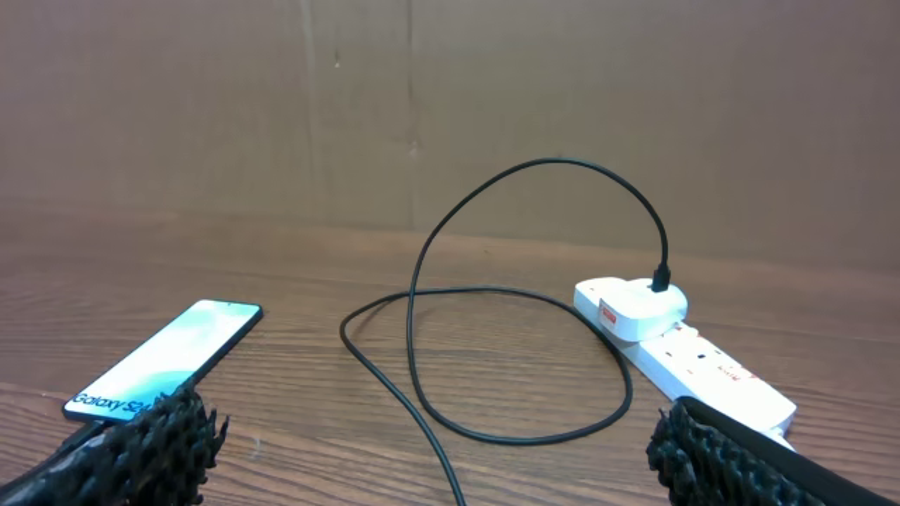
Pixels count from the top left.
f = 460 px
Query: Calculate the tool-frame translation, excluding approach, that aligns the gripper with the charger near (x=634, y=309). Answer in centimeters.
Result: Right 15.3cm, down 12.8cm
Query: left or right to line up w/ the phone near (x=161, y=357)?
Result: Left
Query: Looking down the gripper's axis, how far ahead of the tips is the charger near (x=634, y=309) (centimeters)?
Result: About 24.9cm
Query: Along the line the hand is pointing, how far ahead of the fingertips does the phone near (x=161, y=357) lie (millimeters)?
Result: About 240mm
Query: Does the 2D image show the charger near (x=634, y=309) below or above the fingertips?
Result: Above
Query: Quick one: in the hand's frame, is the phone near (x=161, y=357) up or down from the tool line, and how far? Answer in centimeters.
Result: Down 17.2cm
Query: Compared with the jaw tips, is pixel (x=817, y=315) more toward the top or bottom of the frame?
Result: Top
